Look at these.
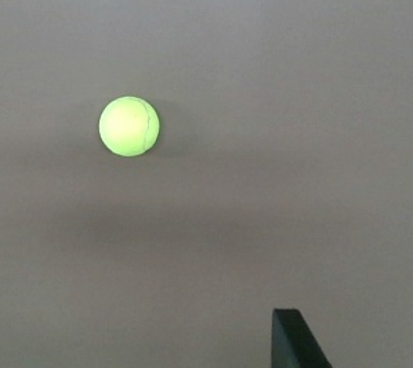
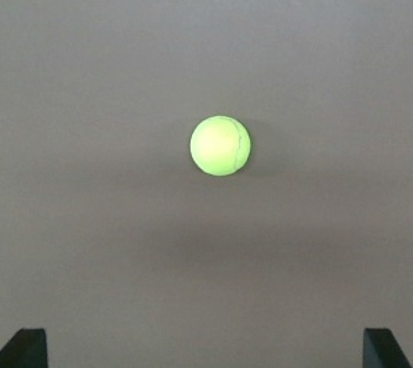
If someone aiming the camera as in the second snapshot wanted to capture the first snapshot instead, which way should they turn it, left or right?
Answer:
Right.
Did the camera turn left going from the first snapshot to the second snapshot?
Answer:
Yes.
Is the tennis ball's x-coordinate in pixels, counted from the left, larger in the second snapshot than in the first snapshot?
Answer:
Yes.
